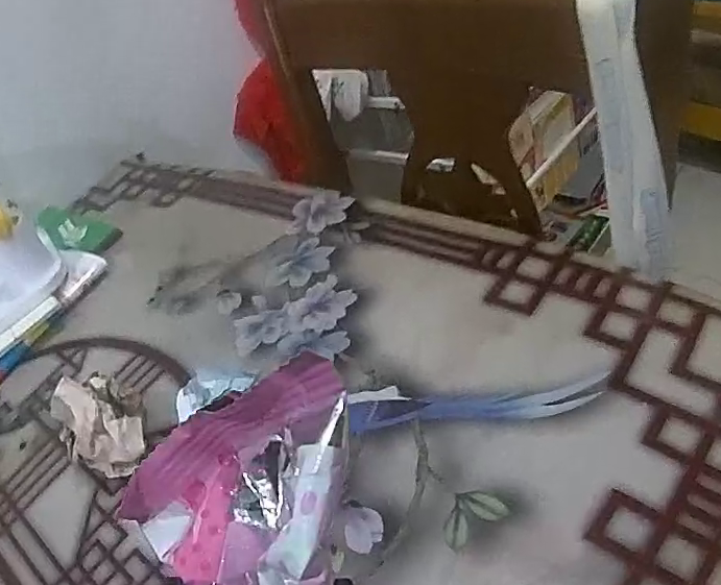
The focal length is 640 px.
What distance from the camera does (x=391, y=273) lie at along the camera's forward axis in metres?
0.524

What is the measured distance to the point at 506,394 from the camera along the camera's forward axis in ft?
1.312

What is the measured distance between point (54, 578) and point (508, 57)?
51.4 cm

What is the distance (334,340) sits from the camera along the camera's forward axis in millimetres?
480

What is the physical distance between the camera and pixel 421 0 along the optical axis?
0.504m

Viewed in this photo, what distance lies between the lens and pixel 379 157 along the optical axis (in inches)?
45.02

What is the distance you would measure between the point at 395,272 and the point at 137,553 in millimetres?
292

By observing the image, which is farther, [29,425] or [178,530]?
[29,425]

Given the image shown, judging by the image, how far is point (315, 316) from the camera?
508 millimetres

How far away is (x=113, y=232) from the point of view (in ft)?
2.340

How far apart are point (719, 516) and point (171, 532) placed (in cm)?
30.2

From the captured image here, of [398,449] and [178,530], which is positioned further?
[398,449]

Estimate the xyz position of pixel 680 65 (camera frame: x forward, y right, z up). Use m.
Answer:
(0.383, 0.221, 0.166)

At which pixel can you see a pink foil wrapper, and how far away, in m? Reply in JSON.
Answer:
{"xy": [241, 565], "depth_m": 0.112}

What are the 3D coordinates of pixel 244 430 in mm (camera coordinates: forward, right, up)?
(125, -23, -27)

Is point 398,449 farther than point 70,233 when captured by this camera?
No

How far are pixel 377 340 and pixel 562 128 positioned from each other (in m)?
0.981

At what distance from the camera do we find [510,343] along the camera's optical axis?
0.431 meters
